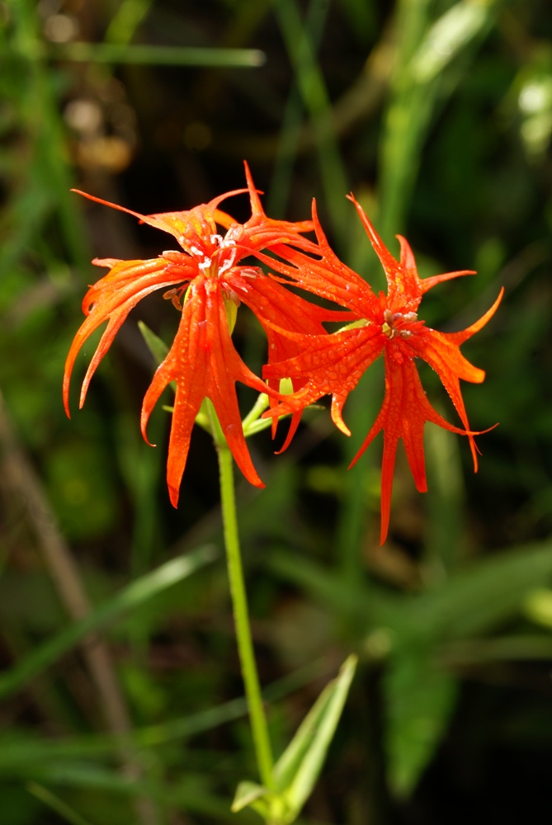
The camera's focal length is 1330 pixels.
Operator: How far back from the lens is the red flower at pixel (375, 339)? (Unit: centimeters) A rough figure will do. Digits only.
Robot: 17
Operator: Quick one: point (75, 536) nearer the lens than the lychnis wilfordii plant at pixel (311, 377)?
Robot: no
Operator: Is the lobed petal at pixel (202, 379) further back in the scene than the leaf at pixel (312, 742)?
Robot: no
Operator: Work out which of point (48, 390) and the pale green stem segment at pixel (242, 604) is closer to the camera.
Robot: pale green stem segment at pixel (242, 604)
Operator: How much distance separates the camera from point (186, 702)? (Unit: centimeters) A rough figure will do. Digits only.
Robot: 28
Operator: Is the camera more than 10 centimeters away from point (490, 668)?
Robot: yes
